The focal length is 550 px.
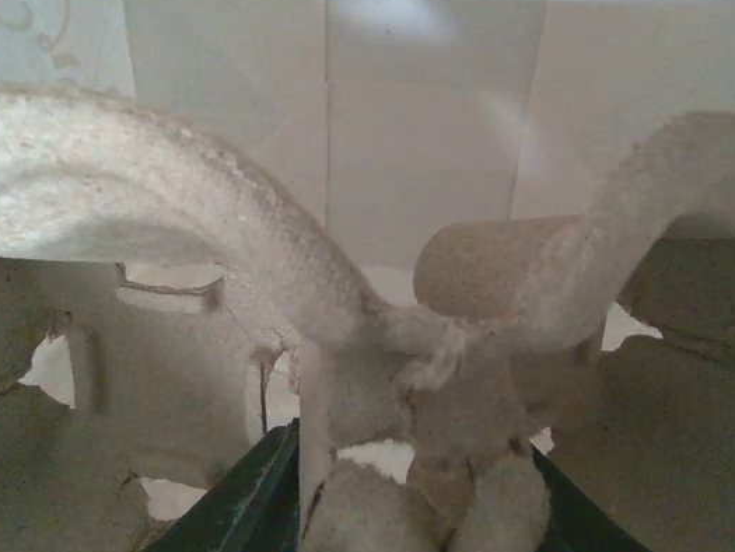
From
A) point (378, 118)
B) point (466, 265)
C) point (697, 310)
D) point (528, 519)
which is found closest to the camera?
point (528, 519)

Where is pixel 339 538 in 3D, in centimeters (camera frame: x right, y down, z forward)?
(-0.3, 3.1, 6.5)

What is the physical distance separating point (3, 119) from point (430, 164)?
166 millimetres

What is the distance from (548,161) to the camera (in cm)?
21.0

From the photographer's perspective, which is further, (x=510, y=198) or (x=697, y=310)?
(x=510, y=198)

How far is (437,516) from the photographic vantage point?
0.071 meters

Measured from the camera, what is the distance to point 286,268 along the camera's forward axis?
65 mm

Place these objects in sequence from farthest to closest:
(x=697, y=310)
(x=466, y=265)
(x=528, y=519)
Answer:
(x=697, y=310)
(x=466, y=265)
(x=528, y=519)

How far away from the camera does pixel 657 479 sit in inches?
4.61

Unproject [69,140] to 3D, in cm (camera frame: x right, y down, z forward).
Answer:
(-3.7, -1.7, 6.8)

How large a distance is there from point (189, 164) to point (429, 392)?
0.042 metres

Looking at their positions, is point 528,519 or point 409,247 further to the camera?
point 409,247

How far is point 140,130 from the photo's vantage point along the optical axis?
6.6 cm

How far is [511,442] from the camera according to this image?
74mm

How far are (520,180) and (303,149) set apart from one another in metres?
0.087

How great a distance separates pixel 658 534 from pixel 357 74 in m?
0.170

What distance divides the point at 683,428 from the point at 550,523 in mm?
75

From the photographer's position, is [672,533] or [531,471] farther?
[672,533]

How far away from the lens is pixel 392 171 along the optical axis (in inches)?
8.62

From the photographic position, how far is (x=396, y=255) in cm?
22.6

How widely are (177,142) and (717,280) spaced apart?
0.104 metres

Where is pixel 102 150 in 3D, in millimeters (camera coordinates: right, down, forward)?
(-33, -16, 68)

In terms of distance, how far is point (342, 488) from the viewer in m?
0.069
